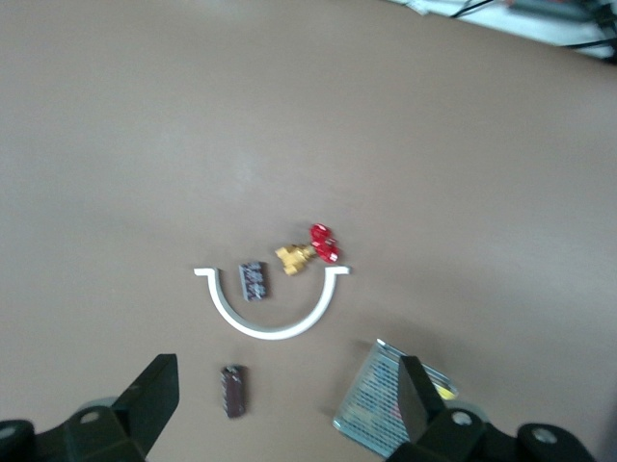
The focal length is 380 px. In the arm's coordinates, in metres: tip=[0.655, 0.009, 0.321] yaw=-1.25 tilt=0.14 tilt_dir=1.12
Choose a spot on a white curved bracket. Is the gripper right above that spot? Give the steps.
White curved bracket: at (247, 327)
Going straight down, the gripper lands at: (329, 287)
Error right in the image ≈ -0.109 m
Error up in the image ≈ -0.052 m
Image right, in the arm's axes = (cos(yaw), sin(yaw)) = (cos(-1.25), sin(-1.25)) = (0.315, -0.949)
Image up, in the arm's axes = (-sin(yaw), cos(yaw)) = (0.949, 0.315)
Move = error right × image right + error up × image up = -0.109 × (0.315, -0.949) + (-0.052) × (0.949, 0.315) = (-0.084, 0.087) m
New position = tip + move = (0.655, 0.009) + (-0.084, 0.087) = (0.571, 0.096) m
Length of the move = √((-0.084)² + 0.087²) = 0.121 m
Lined up (within 0.02 m)? 0.121 ≥ 0.02, so no
